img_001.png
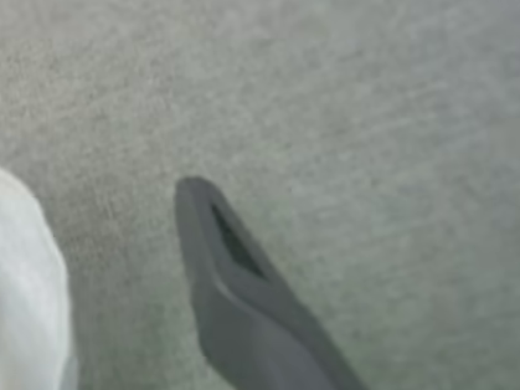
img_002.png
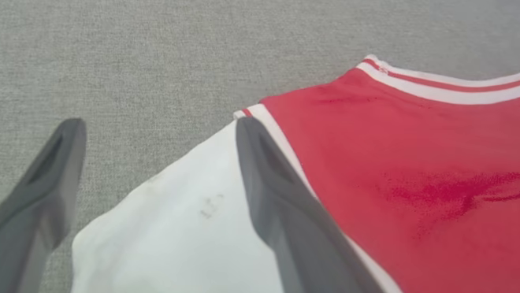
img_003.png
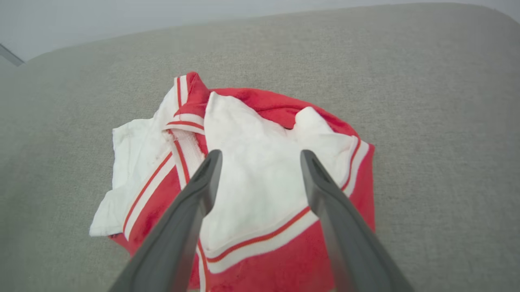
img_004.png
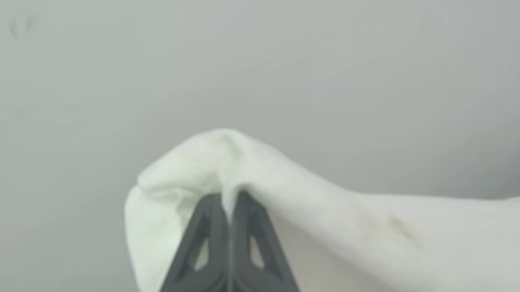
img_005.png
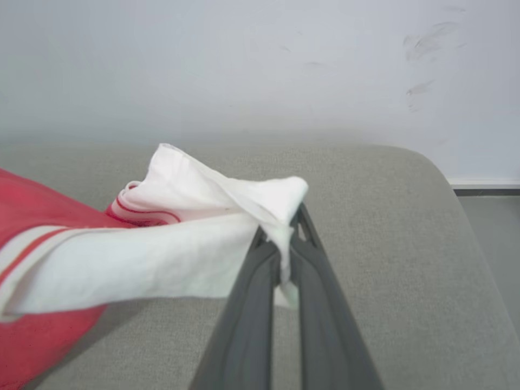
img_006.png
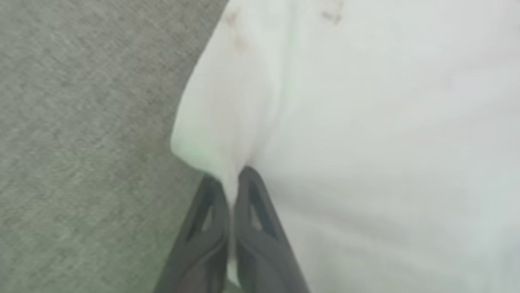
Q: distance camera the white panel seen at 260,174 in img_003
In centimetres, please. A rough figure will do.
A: 15 cm.
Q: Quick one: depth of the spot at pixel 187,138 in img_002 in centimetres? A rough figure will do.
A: 20 cm.
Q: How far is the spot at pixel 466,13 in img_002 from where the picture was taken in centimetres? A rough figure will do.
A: 36 cm.
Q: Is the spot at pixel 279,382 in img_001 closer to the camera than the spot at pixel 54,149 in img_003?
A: Yes.
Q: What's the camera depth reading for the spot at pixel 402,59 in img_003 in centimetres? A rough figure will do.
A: 24 cm.
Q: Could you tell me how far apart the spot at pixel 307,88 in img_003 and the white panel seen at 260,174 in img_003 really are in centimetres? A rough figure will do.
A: 14 cm.
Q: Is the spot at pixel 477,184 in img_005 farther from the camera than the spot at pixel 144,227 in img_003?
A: Yes.
